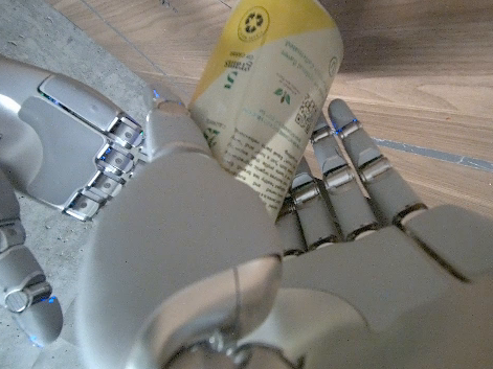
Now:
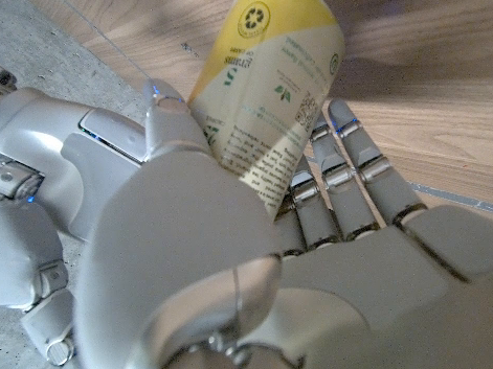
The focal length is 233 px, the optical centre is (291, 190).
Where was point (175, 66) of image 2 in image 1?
[154, 26]
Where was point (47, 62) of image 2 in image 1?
[17, 26]
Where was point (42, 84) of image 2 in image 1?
[13, 50]
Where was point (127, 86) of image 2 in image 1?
[107, 54]
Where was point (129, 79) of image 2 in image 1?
[108, 46]
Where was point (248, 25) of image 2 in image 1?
moved
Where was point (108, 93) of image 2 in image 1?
[87, 62]
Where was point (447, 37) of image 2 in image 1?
out of view
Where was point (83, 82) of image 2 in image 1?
[58, 49]
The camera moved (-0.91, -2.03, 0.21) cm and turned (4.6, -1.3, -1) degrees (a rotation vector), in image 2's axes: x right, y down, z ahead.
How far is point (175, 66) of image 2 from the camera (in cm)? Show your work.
Match in image 1: (154, 26)
Lens distortion: small, but non-square pixels can throw off triangulation
Depth by eye: about 36.7 cm
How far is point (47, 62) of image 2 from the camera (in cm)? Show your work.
Match in image 1: (17, 26)
Lens distortion: small, but non-square pixels can throw off triangulation
Depth by eye: about 52.5 cm
